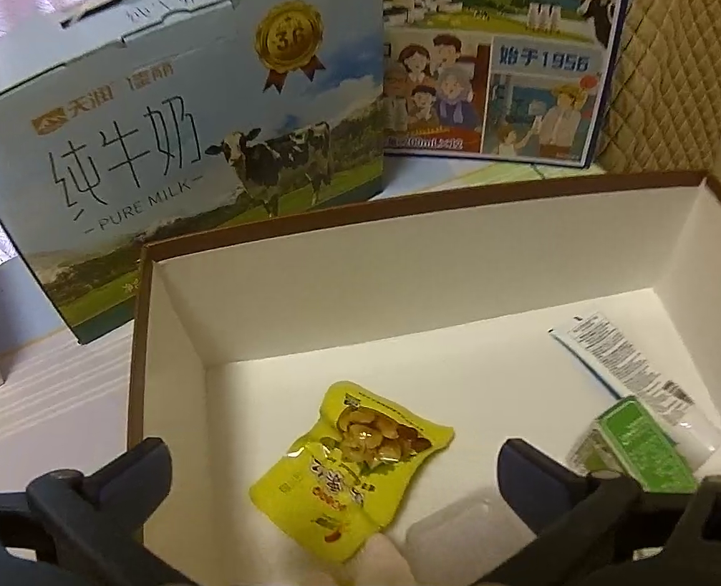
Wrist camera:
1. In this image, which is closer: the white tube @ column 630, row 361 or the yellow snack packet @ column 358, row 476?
The yellow snack packet sits closer.
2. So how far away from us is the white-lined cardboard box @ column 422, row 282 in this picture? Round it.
32cm or so.
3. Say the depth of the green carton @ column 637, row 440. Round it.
Close to 24cm.
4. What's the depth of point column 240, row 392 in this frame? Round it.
33cm.
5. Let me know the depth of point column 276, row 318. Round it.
Estimated at 32cm.
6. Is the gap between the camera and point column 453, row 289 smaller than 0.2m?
nope
